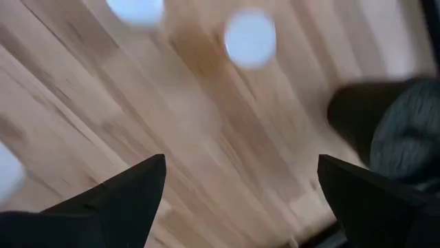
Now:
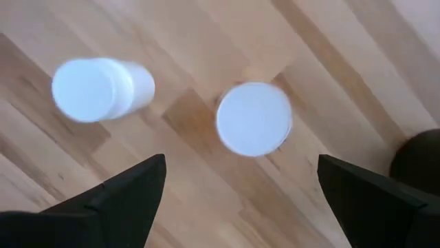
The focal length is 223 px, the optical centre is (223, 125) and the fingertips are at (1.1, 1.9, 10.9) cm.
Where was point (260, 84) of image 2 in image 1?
[258, 16]
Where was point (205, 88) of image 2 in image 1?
[207, 20]
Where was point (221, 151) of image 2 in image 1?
[212, 76]
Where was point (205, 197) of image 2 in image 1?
[194, 113]
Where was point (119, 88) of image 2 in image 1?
out of view
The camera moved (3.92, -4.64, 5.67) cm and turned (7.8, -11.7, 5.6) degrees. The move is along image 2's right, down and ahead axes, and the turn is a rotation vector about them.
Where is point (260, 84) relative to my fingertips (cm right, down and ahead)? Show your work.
In image 1: (258, 16)
Lens distortion: small
Without the rotation = (258, 16) rotated by (-7.8, 11.7, -5.6) degrees = (294, 42)
Disparity in y = 42 - 84 = -42 px
Pixels from centre = 42 - 125 = -83 px
Depth = (focal length * move down - pixels from centre * move ahead) / disparity = (223 * (-4.64) - (-83) * 5.67) / (-42) = (-1034.72 - (-470.61)) / (-42) = -564.11 / (-42) = 13.4 cm
Right of the camera = (x - centre x) * depth / focal length = (260 - 223) * 13.4 / 223 = 2.2 cm
Down from the camera = (y - centre y) * depth / focal length = (84 - 125) * 13.4 / 223 = -2.5 cm
From the fingertips = (right, down, depth) - fingertips = (2.2, -2.5, 13.4) - (1.1, 1.9, 10.9) = (1.1, -4.4, 2.5) cm
Would the fingertips close on that exact spot? no
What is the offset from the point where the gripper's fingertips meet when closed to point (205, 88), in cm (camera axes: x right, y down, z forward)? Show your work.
In image 1: (207, 20)
Lens distortion: small
Without the rotation = (207, 20) rotated by (-7.8, 11.7, -5.6) degrees = (244, 55)
Disparity in x = 244 - 205 = 39 px
Pixels from centre = 244 - 223 = 21 px
Depth = (focal length * move right - pixels from centre * move ahead) / disparity = (223 * 3.92 - 21 * 5.67) / 39 = (874.16 - 119.07) / 39 = 755.09 / 39 = 19.4 cm
Right of the camera = (x - centre x) * depth / focal length = (205 - 223) * 19.4 / 223 = -1.6 cm
Down from the camera = (y - centre y) * depth / focal length = (88 - 125) * 19.4 / 223 = -3.2 cm
From the fingertips = (right, down, depth) - fingertips = (-1.6, -3.2, 19.4) - (1.1, 1.9, 10.9) = (-2.7, -5.1, 8.5) cm
Would the fingertips close on that exact spot? no
